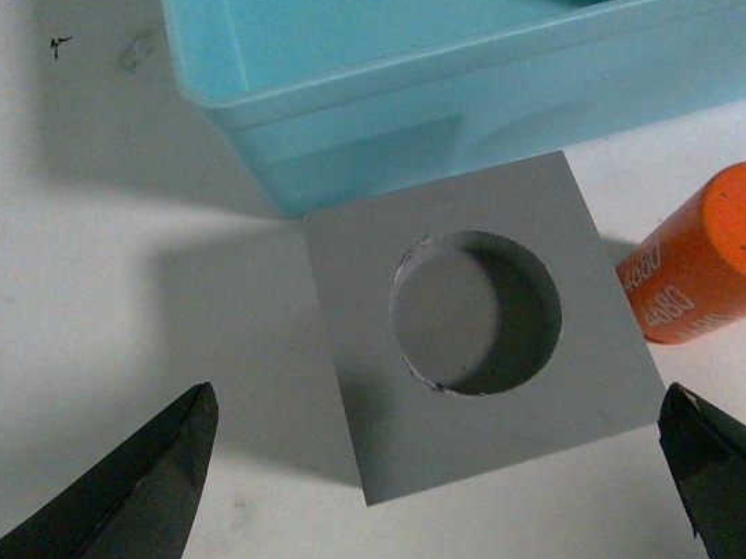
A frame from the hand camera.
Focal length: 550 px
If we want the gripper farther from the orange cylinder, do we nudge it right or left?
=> Left
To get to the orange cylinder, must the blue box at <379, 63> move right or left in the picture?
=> Right
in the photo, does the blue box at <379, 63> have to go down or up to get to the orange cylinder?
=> Down
